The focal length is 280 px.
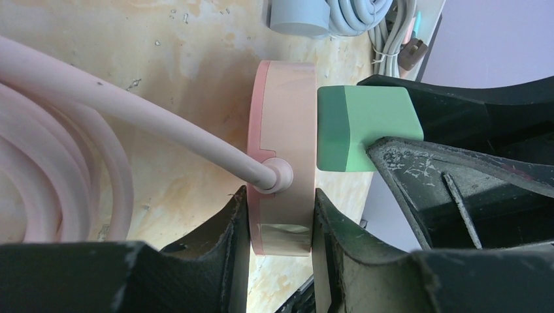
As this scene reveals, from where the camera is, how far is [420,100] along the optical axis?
5.99 inches

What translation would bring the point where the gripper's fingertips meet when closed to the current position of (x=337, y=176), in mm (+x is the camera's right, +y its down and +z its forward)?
(79, 9, 251)

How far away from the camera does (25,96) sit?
85 mm

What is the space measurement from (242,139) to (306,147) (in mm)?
84

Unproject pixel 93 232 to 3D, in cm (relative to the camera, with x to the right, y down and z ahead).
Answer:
(-7.9, 3.2, 11.7)

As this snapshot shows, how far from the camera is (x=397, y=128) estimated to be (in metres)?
0.120

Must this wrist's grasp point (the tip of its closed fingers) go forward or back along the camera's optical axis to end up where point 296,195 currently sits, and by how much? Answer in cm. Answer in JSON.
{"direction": "back", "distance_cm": 3.5}

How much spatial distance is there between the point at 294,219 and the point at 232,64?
0.314 ft

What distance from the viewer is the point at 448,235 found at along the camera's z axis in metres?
0.145

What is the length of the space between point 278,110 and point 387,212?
68.3cm

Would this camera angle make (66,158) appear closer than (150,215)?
Yes

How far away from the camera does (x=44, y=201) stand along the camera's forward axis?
0.305 feet

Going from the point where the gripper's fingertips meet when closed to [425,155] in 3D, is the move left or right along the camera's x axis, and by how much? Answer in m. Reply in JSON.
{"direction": "right", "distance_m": 0.059}

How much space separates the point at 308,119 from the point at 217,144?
0.137 ft

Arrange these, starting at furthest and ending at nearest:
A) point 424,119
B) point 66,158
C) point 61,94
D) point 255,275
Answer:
point 255,275 → point 424,119 → point 66,158 → point 61,94

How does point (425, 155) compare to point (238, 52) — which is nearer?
point (425, 155)

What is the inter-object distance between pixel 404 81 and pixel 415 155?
2.06 inches

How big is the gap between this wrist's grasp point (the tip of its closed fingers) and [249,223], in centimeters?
3.2

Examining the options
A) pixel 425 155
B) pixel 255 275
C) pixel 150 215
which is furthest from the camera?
pixel 255 275

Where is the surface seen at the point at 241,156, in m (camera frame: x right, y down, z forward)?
(-0.014, 0.000, 0.096)

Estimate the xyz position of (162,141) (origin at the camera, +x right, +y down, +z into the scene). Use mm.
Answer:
(-57, -7, 134)

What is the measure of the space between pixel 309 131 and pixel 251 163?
2.9 cm

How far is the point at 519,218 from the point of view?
0.132 m

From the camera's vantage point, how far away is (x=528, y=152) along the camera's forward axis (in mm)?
154

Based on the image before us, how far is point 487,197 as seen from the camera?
0.422 ft

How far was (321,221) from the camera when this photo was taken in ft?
0.358

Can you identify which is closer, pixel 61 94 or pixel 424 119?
pixel 61 94
